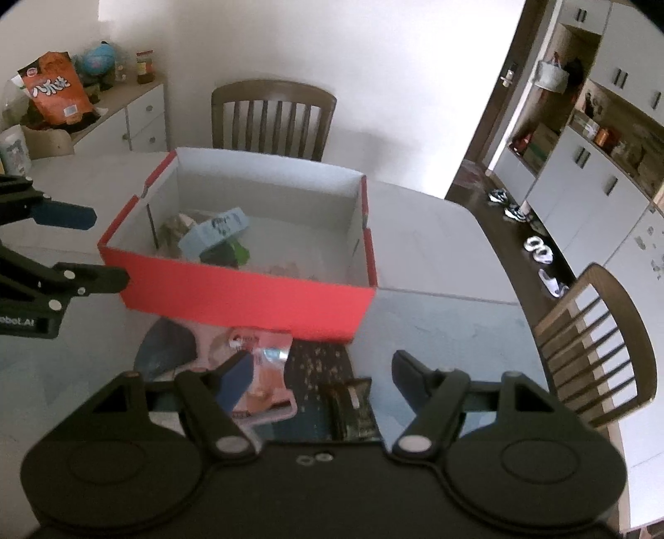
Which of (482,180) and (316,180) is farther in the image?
(482,180)

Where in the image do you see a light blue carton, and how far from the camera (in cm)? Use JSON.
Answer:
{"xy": [216, 232], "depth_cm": 33.6}

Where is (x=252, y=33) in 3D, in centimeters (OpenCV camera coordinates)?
(-26.0, -89.0, 81.0)

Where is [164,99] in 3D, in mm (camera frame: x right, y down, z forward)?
(-662, -754, 979)

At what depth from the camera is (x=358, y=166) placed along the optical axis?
1.257 m

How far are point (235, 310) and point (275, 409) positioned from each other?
106 millimetres

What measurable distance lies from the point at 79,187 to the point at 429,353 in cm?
68.6

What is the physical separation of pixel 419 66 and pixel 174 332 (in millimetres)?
1158

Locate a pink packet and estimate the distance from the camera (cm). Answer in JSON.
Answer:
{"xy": [262, 369], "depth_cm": 29.9}

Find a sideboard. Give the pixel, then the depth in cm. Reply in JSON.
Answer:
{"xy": [125, 120], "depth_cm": 72.9}

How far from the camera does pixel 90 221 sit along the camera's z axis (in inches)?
7.26

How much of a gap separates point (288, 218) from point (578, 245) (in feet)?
6.866

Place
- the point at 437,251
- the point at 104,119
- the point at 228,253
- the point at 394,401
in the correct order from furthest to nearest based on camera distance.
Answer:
the point at 104,119, the point at 437,251, the point at 228,253, the point at 394,401

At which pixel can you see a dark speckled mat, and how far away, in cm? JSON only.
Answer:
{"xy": [316, 373], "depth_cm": 32.4}

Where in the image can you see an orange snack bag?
[54, 91]

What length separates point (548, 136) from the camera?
70.27 inches

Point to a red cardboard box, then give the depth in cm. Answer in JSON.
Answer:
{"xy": [249, 297], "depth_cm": 28.4}

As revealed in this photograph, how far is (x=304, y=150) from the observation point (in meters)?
1.148

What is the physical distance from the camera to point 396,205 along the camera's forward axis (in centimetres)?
56.2

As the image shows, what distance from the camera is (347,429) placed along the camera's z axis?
0.266 meters

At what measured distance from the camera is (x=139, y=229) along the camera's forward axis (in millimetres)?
324

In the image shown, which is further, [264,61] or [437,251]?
[264,61]

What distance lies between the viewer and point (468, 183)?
7.871ft
